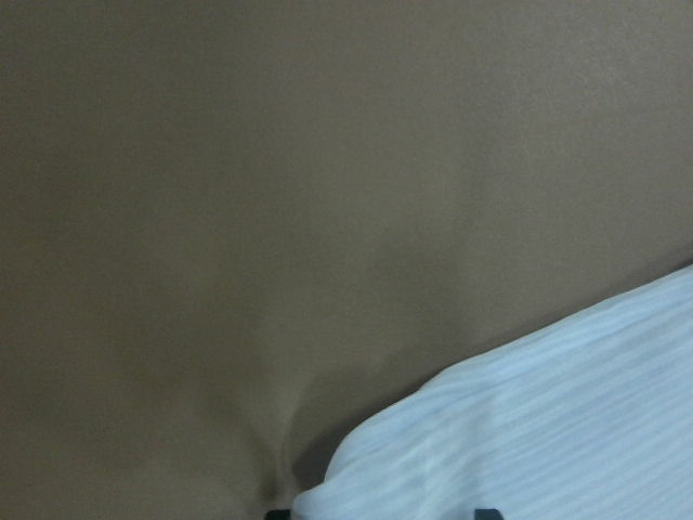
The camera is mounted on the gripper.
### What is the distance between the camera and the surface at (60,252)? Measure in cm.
about 14.7 centimetres

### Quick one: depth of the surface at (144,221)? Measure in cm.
about 15.1 centimetres

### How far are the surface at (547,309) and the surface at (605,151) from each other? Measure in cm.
about 5.8 centimetres

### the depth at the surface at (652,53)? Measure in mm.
about 174 millimetres

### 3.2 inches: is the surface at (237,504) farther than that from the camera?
yep

